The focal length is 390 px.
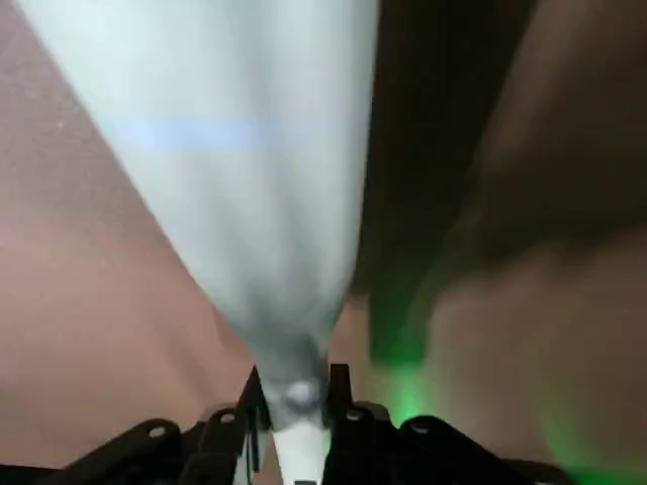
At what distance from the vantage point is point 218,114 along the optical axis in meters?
0.084

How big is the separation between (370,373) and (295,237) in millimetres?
160

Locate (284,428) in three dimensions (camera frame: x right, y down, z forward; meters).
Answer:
(-0.014, 0.067, 0.140)

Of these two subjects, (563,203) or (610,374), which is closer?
(563,203)

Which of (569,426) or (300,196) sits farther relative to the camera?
(569,426)

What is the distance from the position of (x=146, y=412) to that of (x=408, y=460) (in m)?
0.296

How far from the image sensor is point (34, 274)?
0.191 metres

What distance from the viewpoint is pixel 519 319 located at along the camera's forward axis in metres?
0.185

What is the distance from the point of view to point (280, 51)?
77 mm

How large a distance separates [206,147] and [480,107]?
7.7 centimetres

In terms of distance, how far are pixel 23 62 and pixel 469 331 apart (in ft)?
0.672

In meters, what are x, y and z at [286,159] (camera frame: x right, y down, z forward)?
(-0.009, -0.020, 0.092)

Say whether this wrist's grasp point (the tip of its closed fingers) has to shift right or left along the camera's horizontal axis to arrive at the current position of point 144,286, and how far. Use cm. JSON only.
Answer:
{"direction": "left", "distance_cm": 8.0}

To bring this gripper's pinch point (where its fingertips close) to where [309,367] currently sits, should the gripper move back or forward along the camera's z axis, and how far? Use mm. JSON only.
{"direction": "back", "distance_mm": 28}

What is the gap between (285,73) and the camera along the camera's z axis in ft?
0.264

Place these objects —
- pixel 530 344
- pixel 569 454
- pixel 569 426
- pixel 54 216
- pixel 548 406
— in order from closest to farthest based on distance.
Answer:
pixel 54 216
pixel 530 344
pixel 548 406
pixel 569 426
pixel 569 454

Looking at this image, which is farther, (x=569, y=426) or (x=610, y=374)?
(x=569, y=426)

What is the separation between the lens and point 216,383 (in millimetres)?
267

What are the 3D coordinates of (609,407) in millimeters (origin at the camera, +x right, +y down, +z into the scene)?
(180, 104, 246)

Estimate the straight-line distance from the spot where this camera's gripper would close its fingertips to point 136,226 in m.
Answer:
0.092

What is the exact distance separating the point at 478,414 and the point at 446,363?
0.081 metres

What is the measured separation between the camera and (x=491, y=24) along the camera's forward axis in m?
0.096

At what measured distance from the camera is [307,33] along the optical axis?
0.076m

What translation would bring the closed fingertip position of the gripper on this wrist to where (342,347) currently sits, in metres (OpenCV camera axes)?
(0.018, 0.003, 0.062)

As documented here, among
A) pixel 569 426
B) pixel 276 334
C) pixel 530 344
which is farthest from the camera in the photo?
pixel 569 426

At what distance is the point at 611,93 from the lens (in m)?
0.105

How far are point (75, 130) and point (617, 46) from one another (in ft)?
0.521
